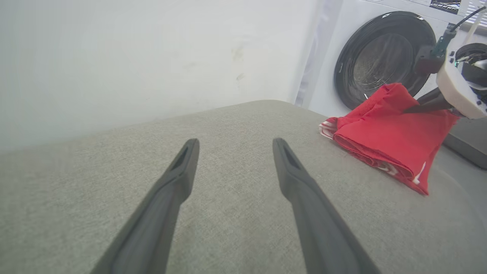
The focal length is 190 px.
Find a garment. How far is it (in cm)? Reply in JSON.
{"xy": [393, 139], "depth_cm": 30.1}
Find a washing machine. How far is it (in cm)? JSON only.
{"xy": [373, 32], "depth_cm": 78.3}
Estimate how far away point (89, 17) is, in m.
0.357
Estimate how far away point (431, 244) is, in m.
0.194
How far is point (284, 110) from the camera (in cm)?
48.3
